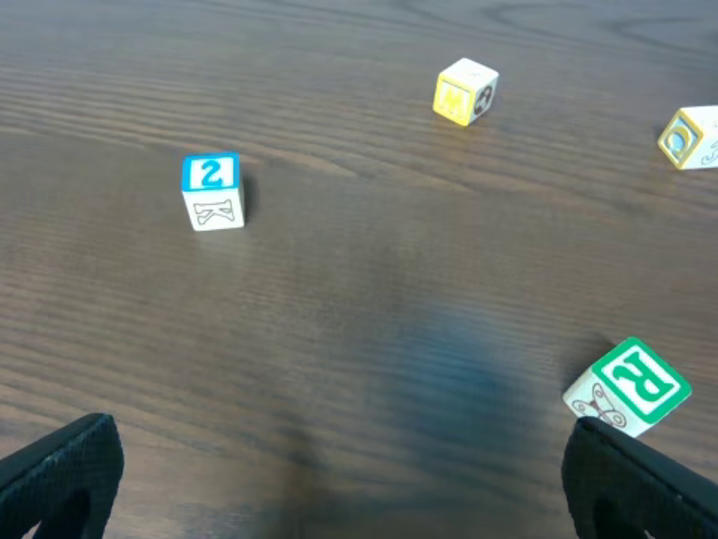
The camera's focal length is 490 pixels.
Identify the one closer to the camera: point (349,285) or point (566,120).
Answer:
Point (349,285).
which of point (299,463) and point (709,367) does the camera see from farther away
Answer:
Point (709,367).
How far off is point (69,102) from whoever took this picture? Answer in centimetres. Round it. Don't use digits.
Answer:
Thirty-four centimetres.
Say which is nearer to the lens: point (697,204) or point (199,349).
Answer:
Point (199,349).
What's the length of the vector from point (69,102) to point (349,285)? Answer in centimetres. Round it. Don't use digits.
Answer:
Twenty-five centimetres.
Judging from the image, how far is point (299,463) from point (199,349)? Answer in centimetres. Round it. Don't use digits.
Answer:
Seven centimetres.
